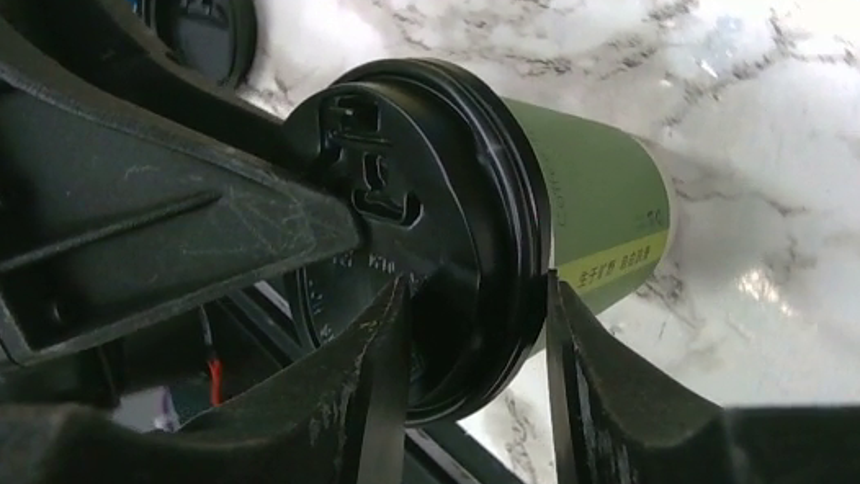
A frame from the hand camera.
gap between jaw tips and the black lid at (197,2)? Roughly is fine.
332 millimeters
